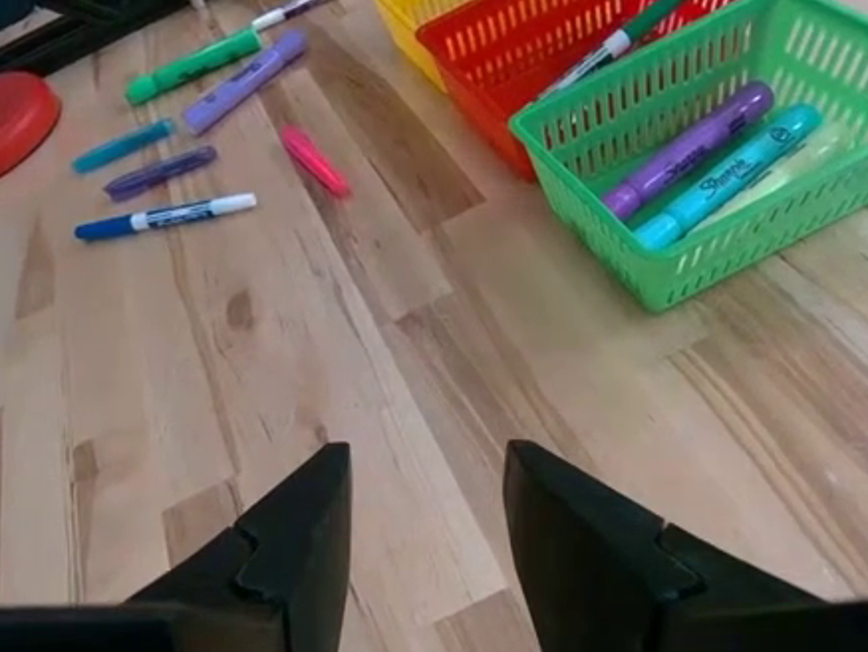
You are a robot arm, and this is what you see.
From which side should air be blown at the green basket at (835, 60) to move it away from the photo's middle, right or left?
[1] right
[2] left
Answer: [2]
Would it be false to say the purple marker at (205, 114) is to the left of the teal marker at (795, 124) from the camera's view?
[1] yes
[2] no
Answer: [2]
If a portrait-mode effect kept the foreground crisp and blurred the background, which of the purple marker at (205, 114) or the teal marker at (795, 124) would end up sharper?
[1] the teal marker
[2] the purple marker
Answer: [1]
If a tag for the gripper must sit beside it facing away from the teal marker at (795, 124), should it go on the gripper's left or right side?
[1] right
[2] left
Answer: [2]
If the robot turns its camera a little to the left, does the green basket at (835, 60) move toward the middle of the view?
[1] no
[2] yes
Answer: [1]
Rebuilding this photo as paper cutout layers, should the teal marker at (795, 124) be placed behind the purple marker at (205, 114)?
[1] yes
[2] no
Answer: [2]
